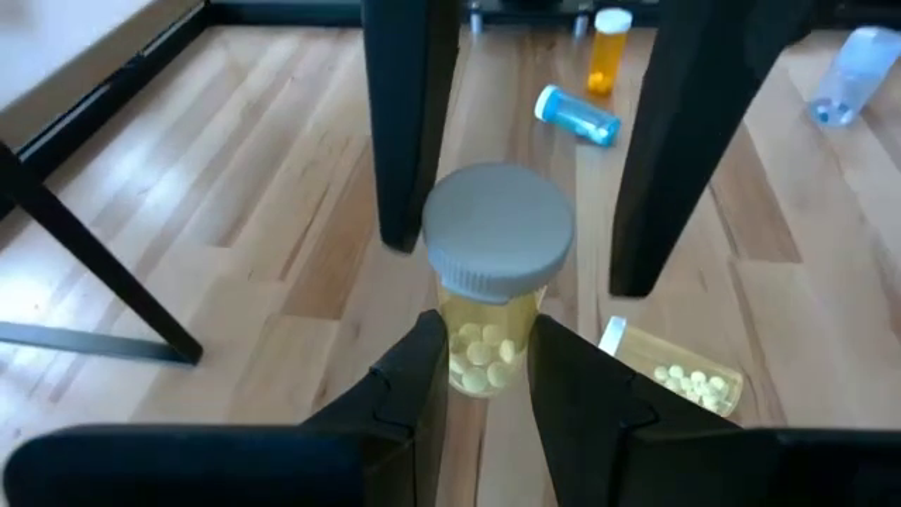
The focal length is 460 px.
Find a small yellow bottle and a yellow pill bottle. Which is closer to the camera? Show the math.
Small yellow bottle: pixel (606, 27), depth ≈ 34.9 cm
Yellow pill bottle: pixel (499, 223), depth ≈ 8.2 cm
Compare the depths: 8.2 < 34.9
Answer: yellow pill bottle
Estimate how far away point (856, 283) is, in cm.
25.7
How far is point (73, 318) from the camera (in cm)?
26.8
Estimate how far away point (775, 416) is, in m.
0.213
